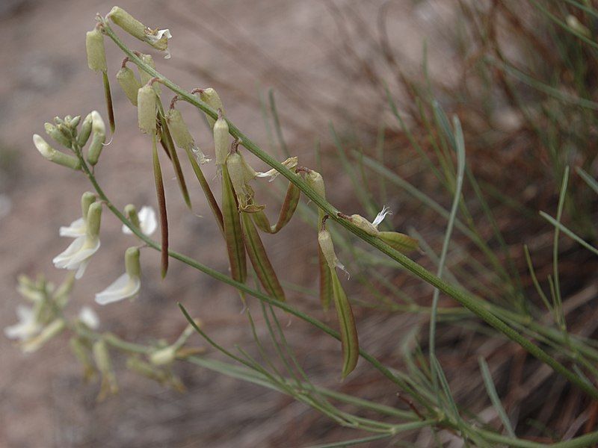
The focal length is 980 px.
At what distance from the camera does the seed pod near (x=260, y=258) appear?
165 mm
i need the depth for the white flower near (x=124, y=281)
187 mm
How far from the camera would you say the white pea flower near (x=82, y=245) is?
184 mm
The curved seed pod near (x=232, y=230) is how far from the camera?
160 mm
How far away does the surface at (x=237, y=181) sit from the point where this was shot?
154 mm
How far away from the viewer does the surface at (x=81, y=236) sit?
185 mm
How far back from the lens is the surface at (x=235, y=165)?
153 mm
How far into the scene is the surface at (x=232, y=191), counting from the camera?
156 mm
